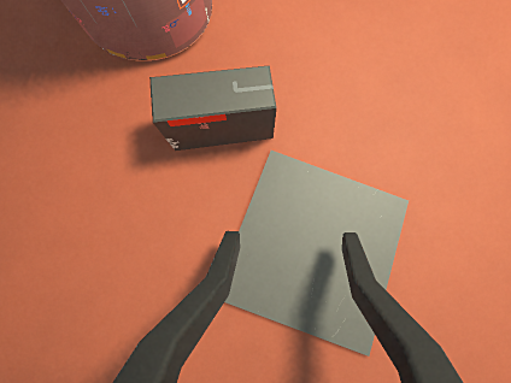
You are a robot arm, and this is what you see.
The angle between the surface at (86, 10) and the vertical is 0 degrees.
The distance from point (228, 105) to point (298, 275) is 8.7 centimeters.
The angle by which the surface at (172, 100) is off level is 0 degrees.
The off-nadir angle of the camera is 10 degrees.
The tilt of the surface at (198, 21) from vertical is 0 degrees.
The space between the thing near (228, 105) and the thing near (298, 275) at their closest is 0.7 centimeters.
